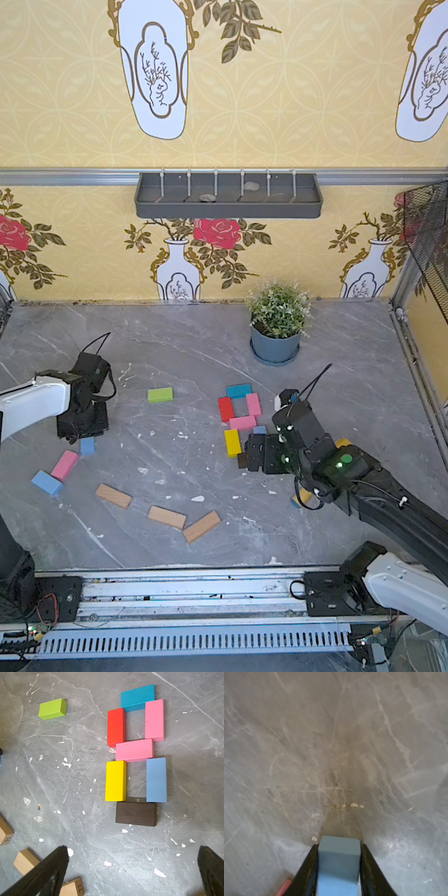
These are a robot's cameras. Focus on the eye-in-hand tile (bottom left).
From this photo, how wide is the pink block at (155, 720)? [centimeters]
Something like 2.9 cm.
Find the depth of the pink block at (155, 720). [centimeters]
Maybe 21.1 cm.
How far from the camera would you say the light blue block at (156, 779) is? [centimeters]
Close to 19.4 cm.
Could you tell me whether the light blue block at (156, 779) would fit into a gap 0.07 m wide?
yep
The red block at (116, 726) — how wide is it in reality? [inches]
It measures about 1.3 in.
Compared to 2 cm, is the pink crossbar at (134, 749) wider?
yep
